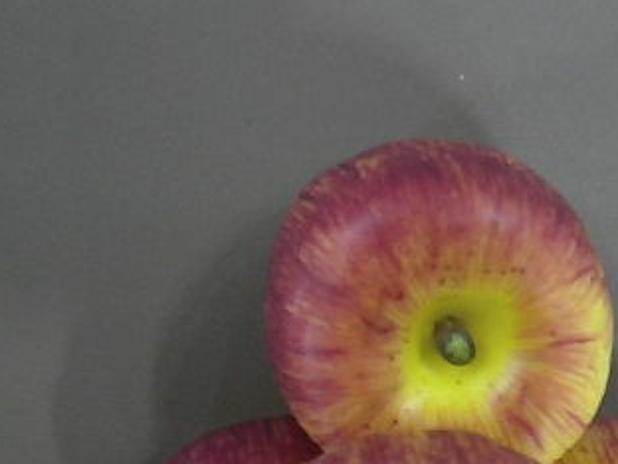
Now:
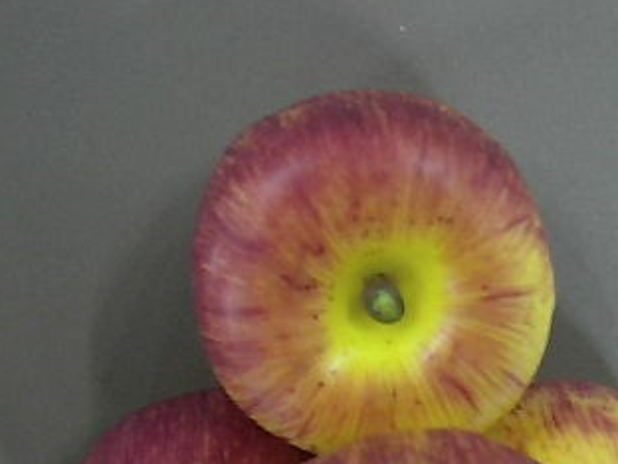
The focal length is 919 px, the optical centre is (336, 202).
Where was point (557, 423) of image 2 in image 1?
[610, 460]
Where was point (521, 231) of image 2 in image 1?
[588, 281]
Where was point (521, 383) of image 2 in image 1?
[583, 424]
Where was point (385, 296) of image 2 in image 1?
[458, 339]
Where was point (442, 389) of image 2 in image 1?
[510, 428]
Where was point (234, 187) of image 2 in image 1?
[318, 234]
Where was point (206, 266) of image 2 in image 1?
[289, 307]
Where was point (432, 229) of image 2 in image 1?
[505, 278]
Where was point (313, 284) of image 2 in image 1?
[391, 327]
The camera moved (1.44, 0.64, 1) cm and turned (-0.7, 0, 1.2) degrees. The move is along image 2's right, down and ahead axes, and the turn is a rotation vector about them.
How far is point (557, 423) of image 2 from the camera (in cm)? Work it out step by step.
Same point in image 1: (610, 460)
Lens distortion: small
Corrected for the turn = (610, 460) rotated by (0.7, 0, -1.2) degrees = (614, 442)
Shift in x = 614 - 557 = 57 px
Pixels from centre = 614 - 336 = 278 px
Depth = (focal length × move right - pixels from centre × move ahead) / shift = (919 × 1.44 - 278 × 1) / 57 = (1323.36 - 278) / 57 = 1045.36 / 57 = 18.3 cm
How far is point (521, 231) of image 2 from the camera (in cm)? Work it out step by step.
Same point in image 1: (588, 281)
Lens distortion: small
Corrected for the turn = (588, 281) rotated by (0.7, 0, -1.2) degrees = (589, 264)
Shift in x = 589 - 521 = 68 px
Pixels from centre = 589 - 336 = 253 px
Depth = (focal length × move right - pixels from centre × move ahead) / shift = (919 × 1.44 - 253 × 1) / 68 = (1323.36 - 253) / 68 = 1070.36 / 68 = 15.7 cm
